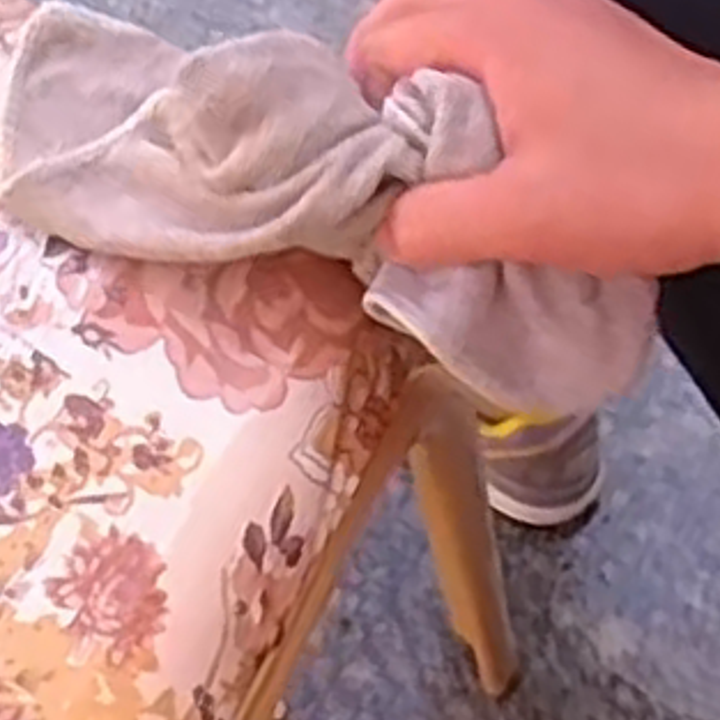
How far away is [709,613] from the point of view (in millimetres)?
890

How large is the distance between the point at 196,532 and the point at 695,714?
56.5cm

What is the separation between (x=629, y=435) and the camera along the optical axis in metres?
0.942

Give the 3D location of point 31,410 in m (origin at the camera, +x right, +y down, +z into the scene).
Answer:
(-0.087, 0.013, 0.382)

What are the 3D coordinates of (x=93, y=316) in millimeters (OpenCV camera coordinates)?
(-74, -12, 397)

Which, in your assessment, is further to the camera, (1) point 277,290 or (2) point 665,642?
(2) point 665,642

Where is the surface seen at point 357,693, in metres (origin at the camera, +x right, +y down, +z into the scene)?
(-0.002, 0.193, 0.867)

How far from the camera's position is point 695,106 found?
35.3 centimetres

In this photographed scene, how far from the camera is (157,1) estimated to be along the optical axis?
1.121 m

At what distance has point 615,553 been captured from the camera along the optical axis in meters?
0.904

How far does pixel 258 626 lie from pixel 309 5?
81.7 cm

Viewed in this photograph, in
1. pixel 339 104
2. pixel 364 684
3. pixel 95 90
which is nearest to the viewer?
pixel 339 104

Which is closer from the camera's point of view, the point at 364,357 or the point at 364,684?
the point at 364,357

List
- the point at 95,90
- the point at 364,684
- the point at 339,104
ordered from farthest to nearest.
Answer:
the point at 364,684 → the point at 95,90 → the point at 339,104

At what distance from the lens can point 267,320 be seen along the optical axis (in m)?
0.399

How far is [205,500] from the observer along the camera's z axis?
14.76 inches

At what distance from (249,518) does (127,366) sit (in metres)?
0.053

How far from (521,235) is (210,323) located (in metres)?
0.093

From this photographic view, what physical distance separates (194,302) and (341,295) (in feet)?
0.136

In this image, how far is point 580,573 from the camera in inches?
35.28

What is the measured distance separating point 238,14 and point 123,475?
2.620 feet

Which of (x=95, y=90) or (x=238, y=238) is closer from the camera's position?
(x=238, y=238)

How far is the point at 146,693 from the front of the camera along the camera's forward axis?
0.356 m
